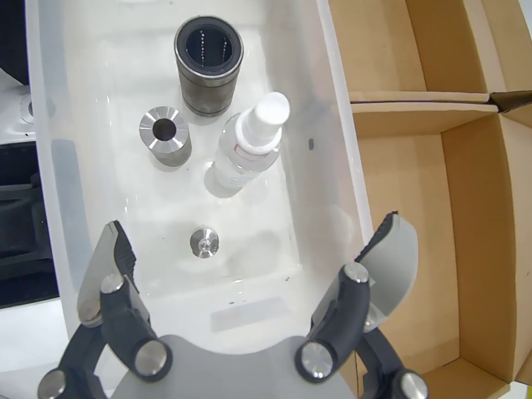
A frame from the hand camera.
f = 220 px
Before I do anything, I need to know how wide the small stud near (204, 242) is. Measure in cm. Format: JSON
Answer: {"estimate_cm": 2.8}
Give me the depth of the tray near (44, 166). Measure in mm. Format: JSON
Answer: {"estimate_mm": 118}
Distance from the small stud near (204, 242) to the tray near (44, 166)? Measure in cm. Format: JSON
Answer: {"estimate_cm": 13.6}
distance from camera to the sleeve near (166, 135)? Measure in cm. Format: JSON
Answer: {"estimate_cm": 18.4}
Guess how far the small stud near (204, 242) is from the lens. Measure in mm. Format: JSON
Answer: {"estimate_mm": 218}
